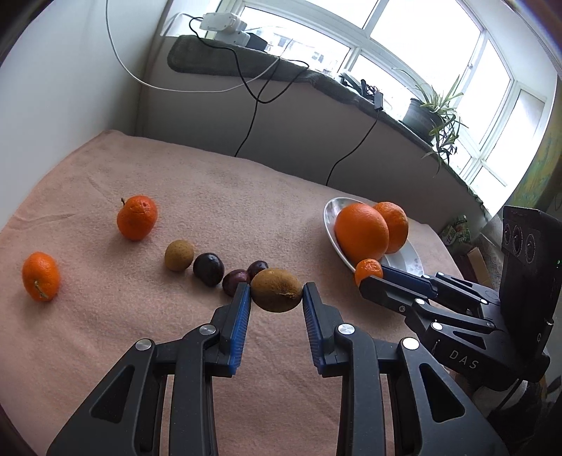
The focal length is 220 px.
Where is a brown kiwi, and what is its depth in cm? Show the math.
Position in the image: (276, 290)
Endpoints: (250, 290), (301, 290)
Apparent size = 301 − 250 = 51 px
Real size ≈ 2.8 cm
Distance = focal length × real size ÷ apparent size = 220 × 2.8 ÷ 51 = 12.1 cm
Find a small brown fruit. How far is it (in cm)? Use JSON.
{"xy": [178, 257], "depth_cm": 16.1}
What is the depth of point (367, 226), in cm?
22.5
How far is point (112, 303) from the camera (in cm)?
12.1
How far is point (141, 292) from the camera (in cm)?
14.1
